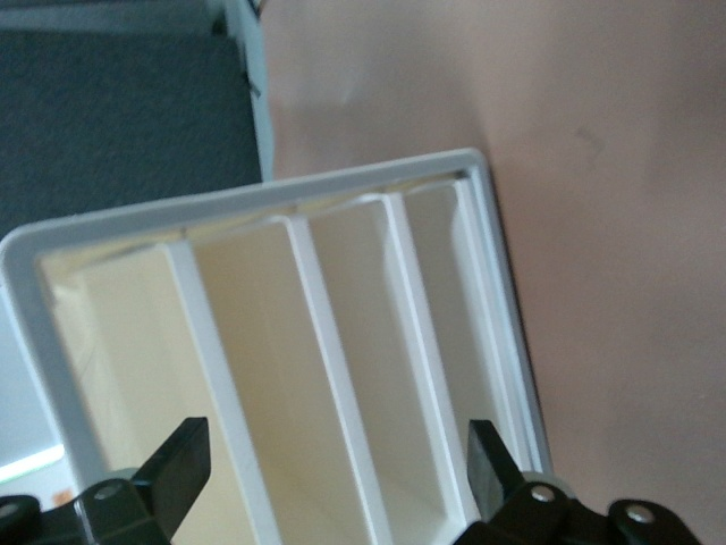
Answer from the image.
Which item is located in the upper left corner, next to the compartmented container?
A dark, flat-surfaced object
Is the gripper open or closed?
The gripper is open, with its two black fingers held apart.
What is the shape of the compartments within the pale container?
The compartments are long, narrow and roughly rectangular.
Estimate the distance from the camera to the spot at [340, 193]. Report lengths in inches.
10.3 inches.
